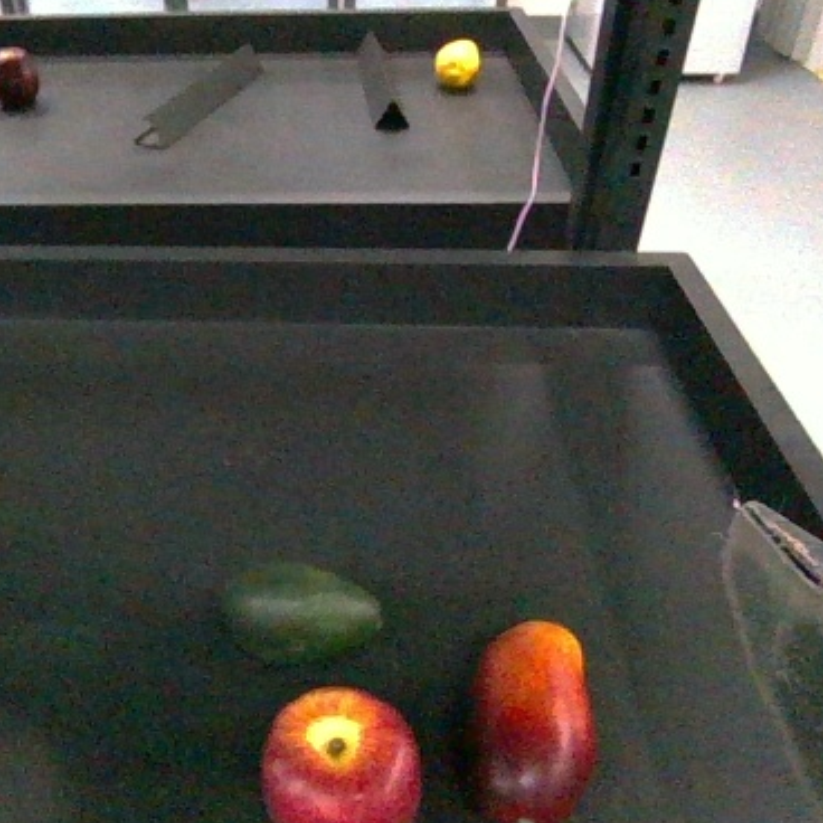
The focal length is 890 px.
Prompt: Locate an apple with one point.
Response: (x=343, y=772)

